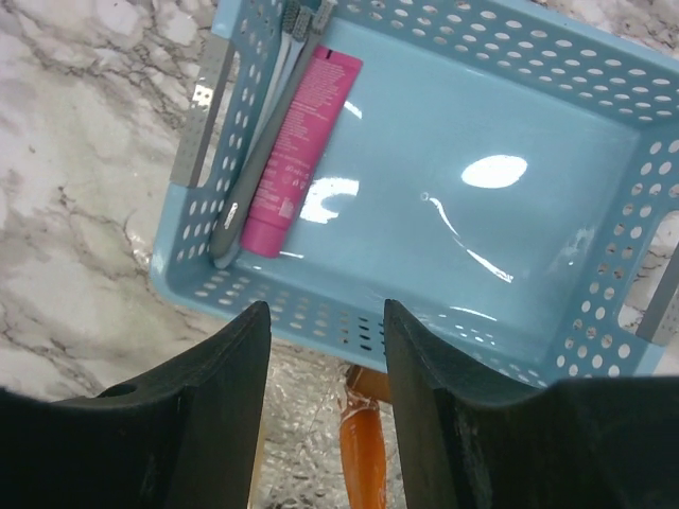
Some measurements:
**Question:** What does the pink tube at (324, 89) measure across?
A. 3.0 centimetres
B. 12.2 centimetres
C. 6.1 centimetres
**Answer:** A

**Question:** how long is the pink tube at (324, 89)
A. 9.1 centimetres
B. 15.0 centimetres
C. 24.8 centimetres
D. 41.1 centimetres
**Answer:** B

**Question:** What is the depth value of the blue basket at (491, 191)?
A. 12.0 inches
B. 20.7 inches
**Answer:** A

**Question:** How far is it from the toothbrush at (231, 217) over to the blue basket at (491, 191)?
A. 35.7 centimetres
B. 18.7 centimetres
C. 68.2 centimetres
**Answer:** B

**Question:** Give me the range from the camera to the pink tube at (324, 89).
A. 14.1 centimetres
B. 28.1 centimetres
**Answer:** B

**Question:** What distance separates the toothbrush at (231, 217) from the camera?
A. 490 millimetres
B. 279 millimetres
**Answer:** B

